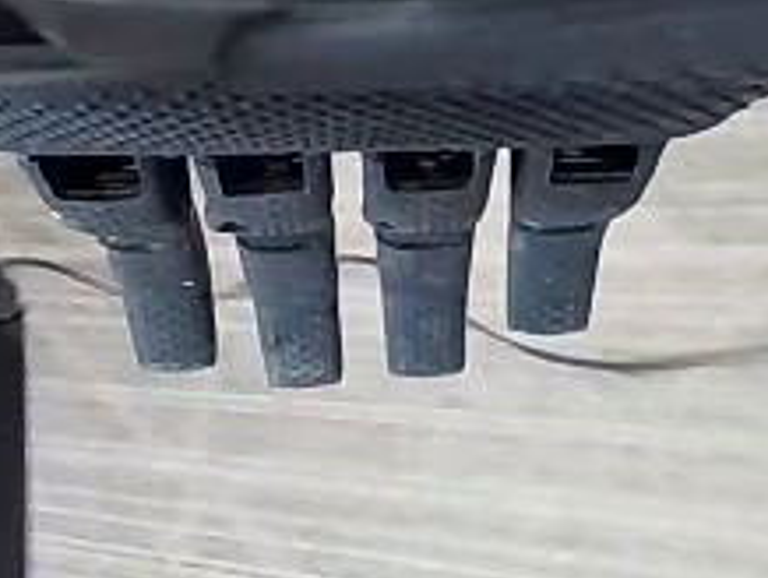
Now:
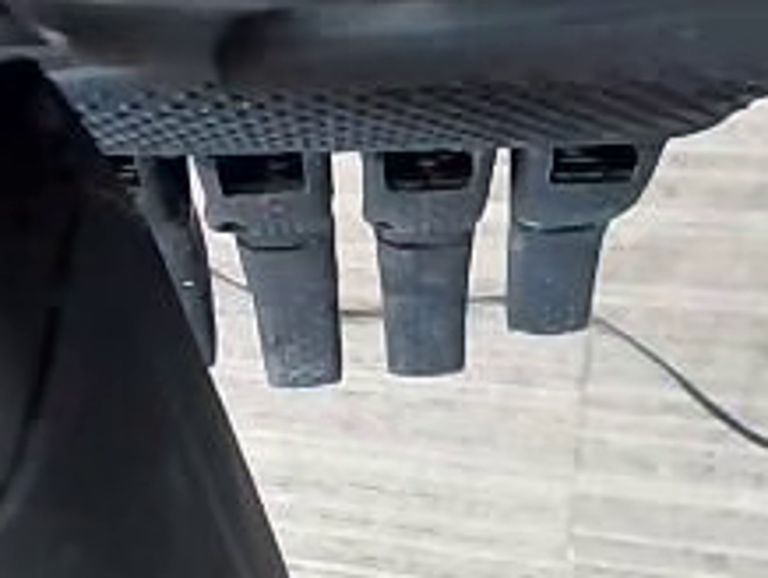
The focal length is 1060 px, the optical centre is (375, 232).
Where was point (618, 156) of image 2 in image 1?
on the gripper
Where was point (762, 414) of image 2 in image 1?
out of view
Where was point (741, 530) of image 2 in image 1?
out of view
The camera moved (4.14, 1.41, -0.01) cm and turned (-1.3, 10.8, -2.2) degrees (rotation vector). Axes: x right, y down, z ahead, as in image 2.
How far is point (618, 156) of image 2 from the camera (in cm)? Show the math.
In image 1: it moves with the camera, so can't triangulate
Estimated depth ≈ 11.7 cm
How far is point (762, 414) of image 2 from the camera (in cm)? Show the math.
In image 1: out of view, so can't triangulate
Estimated depth ≈ 58.8 cm
